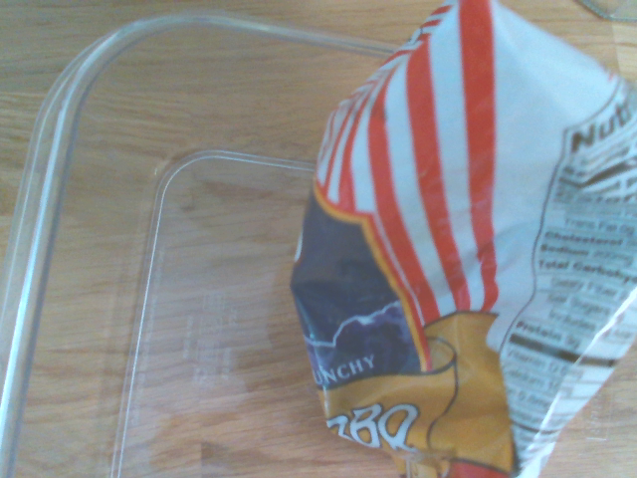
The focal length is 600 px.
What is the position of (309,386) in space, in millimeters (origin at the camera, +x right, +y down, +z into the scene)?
(-4, 62, 244)

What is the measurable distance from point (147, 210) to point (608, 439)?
0.717 feet

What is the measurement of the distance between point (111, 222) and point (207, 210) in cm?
3.8

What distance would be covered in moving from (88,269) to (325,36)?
0.469ft

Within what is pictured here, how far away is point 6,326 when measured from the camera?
0.761 feet

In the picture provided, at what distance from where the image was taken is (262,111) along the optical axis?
262 millimetres

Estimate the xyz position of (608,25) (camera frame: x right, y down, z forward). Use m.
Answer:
(0.142, -0.102, 0.299)

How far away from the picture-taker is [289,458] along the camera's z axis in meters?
0.24

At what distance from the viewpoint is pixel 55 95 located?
9.74 inches

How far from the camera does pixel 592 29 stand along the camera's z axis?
0.30 metres

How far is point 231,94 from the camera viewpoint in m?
0.26

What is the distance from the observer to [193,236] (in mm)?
249

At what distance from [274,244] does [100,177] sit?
2.95 inches

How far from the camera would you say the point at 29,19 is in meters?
0.25

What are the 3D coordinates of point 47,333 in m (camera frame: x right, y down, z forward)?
(-0.105, 0.038, 0.234)

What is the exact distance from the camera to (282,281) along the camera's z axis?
9.85 inches

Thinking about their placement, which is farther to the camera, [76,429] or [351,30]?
[351,30]

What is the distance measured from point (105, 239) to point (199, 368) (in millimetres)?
64

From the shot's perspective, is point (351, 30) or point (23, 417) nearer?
point (23, 417)

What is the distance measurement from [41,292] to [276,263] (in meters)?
0.09
